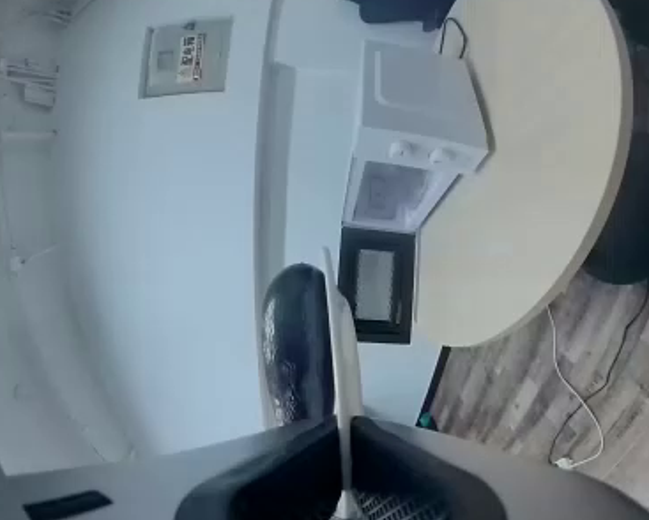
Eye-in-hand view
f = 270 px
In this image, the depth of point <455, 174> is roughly 54.6 centimeters.
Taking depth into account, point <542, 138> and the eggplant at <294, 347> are 43.7 centimeters apart.
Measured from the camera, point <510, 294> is 36.4 centimeters away.
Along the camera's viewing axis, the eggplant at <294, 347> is 13.3 centimeters out.
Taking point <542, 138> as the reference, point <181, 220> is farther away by 122.4 centimeters.
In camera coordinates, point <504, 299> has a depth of 37.5 centimeters.
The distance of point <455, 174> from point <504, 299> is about 30.9 centimeters.
